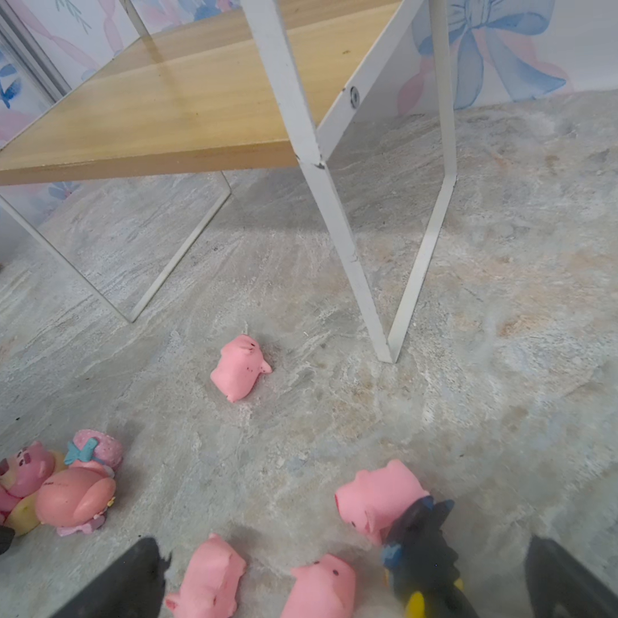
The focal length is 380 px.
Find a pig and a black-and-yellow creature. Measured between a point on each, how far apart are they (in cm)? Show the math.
Pig: at (206, 590), depth ≈ 19.9 cm
Black-and-yellow creature: at (424, 573), depth ≈ 16.5 cm
Gap across the image ≈ 11.0 cm
Depth gap = 19.9 - 16.5 = 3.4 cm
Straight-line distance = sqrt(gap across the image^2 + depth gap^2) = sqrt(11.0^2 + 3.4^2) = 11.5 cm
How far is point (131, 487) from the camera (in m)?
0.28
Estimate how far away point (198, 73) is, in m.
0.24
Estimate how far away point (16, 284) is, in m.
0.52
